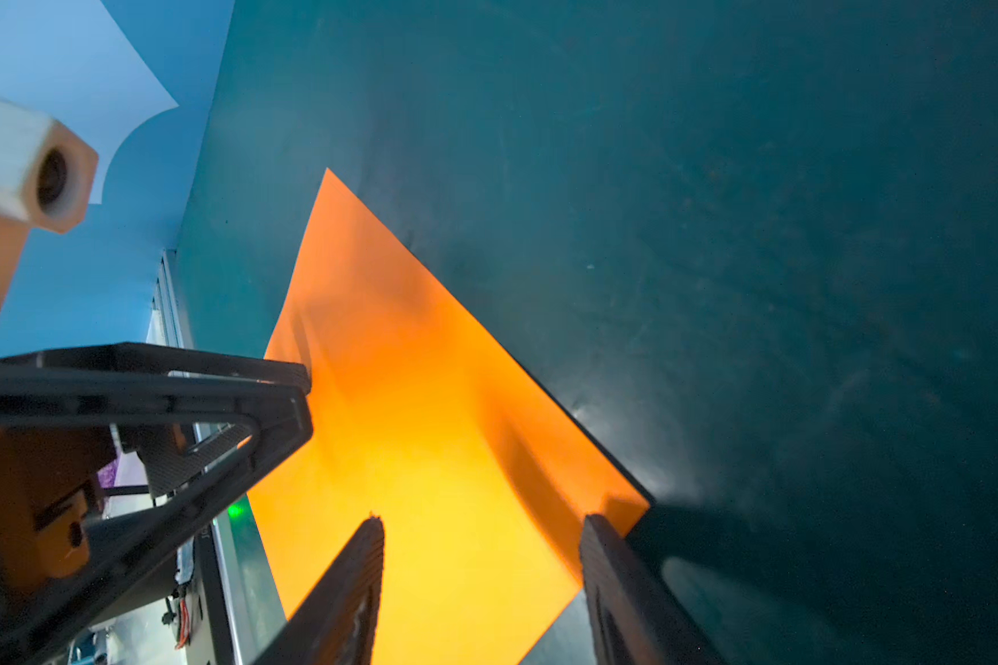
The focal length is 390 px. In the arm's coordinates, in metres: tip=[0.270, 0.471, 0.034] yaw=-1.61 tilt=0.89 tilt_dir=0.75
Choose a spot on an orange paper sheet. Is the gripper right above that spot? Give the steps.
Orange paper sheet: pixel (443, 448)
Spot straight below the gripper: (524, 511)
Offset right in the image ~ -0.033 m
Offset up in the image ~ 0.012 m
Image right, in the arm's axes = (cos(yaw), sin(yaw)) = (cos(-1.61), sin(-1.61)) = (-0.039, -0.999)
Image up, in the arm's axes = (-sin(yaw), cos(yaw)) = (0.999, -0.039)
Move = offset right * image right + offset up * image up = -0.033 * (-0.039, -0.999) + 0.012 * (0.999, -0.039) = (0.013, 0.032) m
Goal = tip + move = (0.270, 0.471) + (0.013, 0.032) = (0.283, 0.503) m
Distance to move = sqrt(0.013**2 + 0.032**2) = 0.035 m
Lined up (within 0.02 m)? 0.035 >= 0.02, so no
